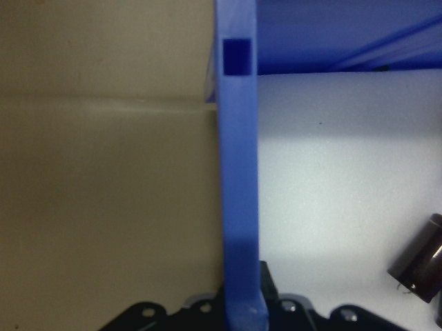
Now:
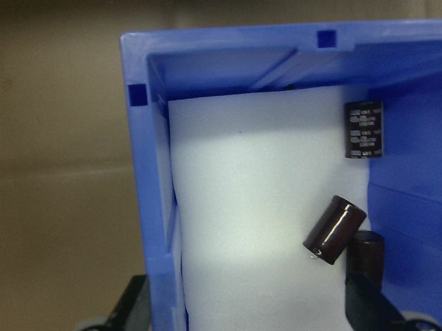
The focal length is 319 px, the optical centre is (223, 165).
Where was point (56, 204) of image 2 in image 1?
[79, 140]
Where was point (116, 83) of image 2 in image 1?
[161, 12]
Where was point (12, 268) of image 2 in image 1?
[22, 206]
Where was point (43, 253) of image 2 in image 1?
[59, 193]
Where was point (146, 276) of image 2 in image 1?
on the gripper
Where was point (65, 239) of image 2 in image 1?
[85, 181]
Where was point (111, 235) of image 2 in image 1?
[135, 182]
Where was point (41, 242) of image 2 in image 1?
[57, 180]
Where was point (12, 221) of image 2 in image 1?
[28, 152]
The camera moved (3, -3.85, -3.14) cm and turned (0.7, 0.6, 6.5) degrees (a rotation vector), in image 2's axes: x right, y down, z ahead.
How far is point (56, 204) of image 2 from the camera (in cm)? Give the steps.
In image 1: (79, 140)
Lens distortion: small
Corrected for the turn = (79, 140) rotated by (-0.7, -0.6, -6.5) degrees = (73, 161)
Disparity in y = 161 - 204 = -43 px
Pixels from centre = 161 - 165 = -4 px
Depth = (focal length * move down - pixels from centre * move ahead) / disparity = (319 * (-3.85) - (-4) * (-3.14)) / (-43) = (-1228.15 - 12.56) / (-43) = -1240.71 / (-43) = 28.9 cm
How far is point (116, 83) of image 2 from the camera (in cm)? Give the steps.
In image 1: (161, 12)
Lens distortion: small
Corrected for the turn = (161, 12) rotated by (-0.7, -0.6, -6.5) degrees = (141, 25)
Disparity in y = 25 - 83 = -58 px
Pixels from centre = 25 - 165 = -140 px
Depth = (focal length * move down - pixels from centre * move ahead) / disparity = (319 * (-3.85) - (-140) * (-3.14)) / (-58) = (-1228.15 - 439.6) / (-58) = -1667.75 / (-58) = 28.8 cm
